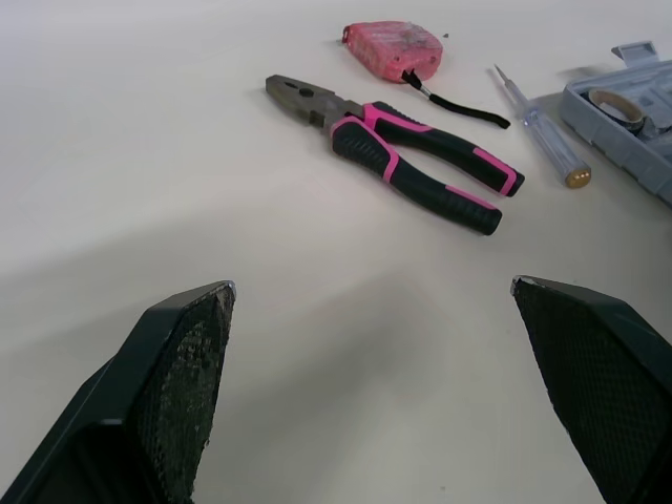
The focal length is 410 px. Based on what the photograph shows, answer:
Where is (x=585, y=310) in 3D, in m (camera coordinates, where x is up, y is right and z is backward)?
(-0.010, 0.045, -0.074)

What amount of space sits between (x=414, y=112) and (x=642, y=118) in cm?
14.3

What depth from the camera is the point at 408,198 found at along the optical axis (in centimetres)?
20.3

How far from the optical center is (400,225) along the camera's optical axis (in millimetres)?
191

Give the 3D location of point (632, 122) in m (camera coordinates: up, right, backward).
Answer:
(0.081, 0.180, -0.250)

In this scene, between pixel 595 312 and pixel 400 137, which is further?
pixel 400 137

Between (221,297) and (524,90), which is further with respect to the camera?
(524,90)

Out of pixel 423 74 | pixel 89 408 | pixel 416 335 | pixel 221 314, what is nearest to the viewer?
pixel 89 408

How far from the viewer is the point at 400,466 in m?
0.130

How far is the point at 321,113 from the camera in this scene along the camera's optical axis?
221 millimetres

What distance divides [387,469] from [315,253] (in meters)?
0.085

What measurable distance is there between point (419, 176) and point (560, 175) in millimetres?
94

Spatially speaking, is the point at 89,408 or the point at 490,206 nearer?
the point at 89,408

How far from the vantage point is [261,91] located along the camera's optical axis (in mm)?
235

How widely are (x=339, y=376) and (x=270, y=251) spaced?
59mm

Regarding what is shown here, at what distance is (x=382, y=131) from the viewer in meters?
0.229

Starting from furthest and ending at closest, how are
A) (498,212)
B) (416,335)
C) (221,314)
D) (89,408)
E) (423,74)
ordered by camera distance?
(423,74)
(498,212)
(416,335)
(221,314)
(89,408)

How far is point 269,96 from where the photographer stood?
0.234m

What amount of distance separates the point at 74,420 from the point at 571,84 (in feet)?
1.028

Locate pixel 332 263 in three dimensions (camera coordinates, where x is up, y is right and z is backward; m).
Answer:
(-0.004, -0.003, -0.172)

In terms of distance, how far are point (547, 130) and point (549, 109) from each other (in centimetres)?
2.9

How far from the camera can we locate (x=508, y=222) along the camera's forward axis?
0.671 feet

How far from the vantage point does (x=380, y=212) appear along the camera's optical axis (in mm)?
194
